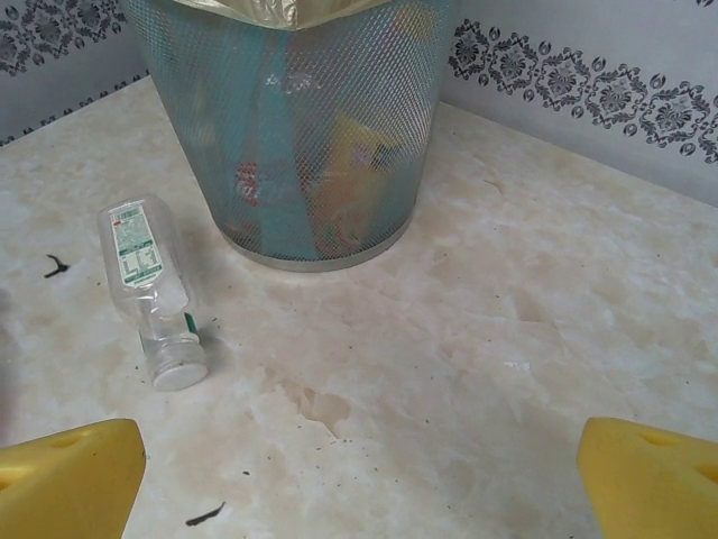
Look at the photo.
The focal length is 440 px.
Suppose the gripper slides to the right. Is it moving away from the bin at pixel (303, 135)?
A) No B) Yes
-> B
From the camera's view, to reach the green label, which way must the bin at pixel (303, 135) travel horizontally?
A) left B) right
-> A
Ignoring horizontal offset, is the green label down or up from the bin at pixel (303, 135) in the frame?
A) up B) down
-> B
